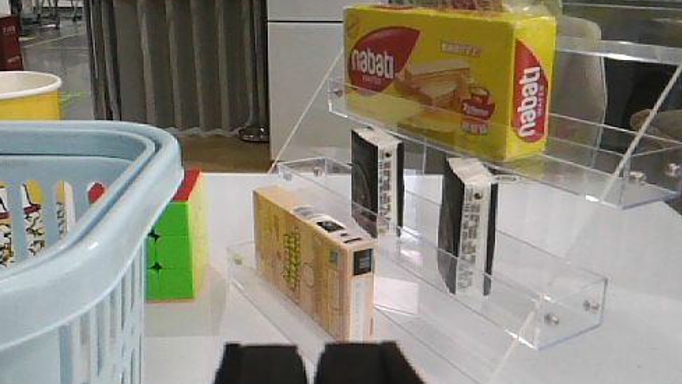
Planning a pinch grasp: is the yellow wafer box at pixel (462, 78) narrower than the 60 mm finger gap? Return a boolean.
Answer: false
What's the z-distance of the yellow wafer box at pixel (462, 78) from the camera?
Answer: 471 mm
